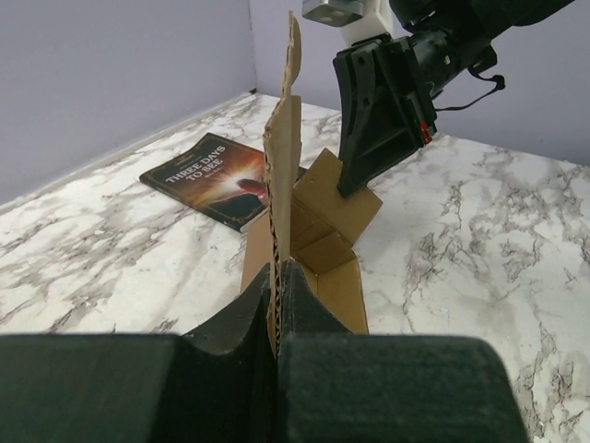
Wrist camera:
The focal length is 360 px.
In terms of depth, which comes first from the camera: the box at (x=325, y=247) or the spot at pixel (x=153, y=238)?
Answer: The box at (x=325, y=247), it seems.
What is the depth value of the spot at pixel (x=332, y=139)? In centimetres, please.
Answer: Close to 64.5 cm.
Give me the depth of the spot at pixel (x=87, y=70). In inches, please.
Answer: Close to 21.5 in.
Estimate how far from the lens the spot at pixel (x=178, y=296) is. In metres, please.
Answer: That's 0.364 m.
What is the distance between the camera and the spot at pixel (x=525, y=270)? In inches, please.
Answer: It's about 15.4 in away.
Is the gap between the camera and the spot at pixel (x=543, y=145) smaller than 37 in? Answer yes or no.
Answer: Yes.
